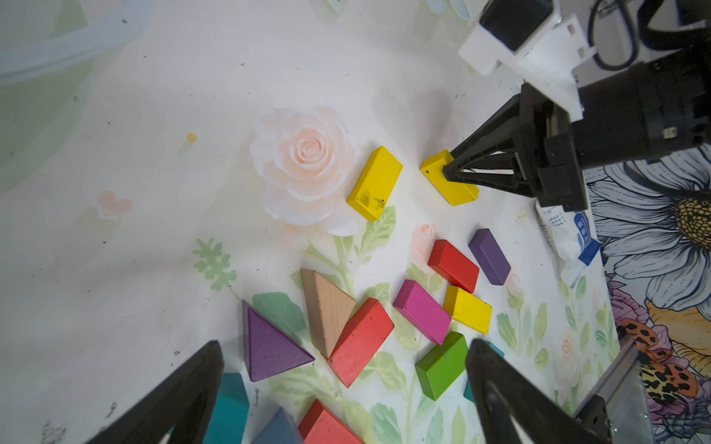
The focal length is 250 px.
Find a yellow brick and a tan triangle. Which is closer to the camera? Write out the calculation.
Yellow brick: at (448, 184), depth: about 27.6 cm
Tan triangle: at (327, 307), depth: about 17.6 cm
Compare the depths: 17.6 < 27.6
Closer to the camera: tan triangle
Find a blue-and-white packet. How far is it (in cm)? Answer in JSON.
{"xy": [568, 238], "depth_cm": 36.1}
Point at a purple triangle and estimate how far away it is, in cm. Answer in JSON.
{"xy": [269, 346], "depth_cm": 15.5}
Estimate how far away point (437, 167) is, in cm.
26.7
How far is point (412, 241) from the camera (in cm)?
26.0
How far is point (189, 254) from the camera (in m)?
0.17
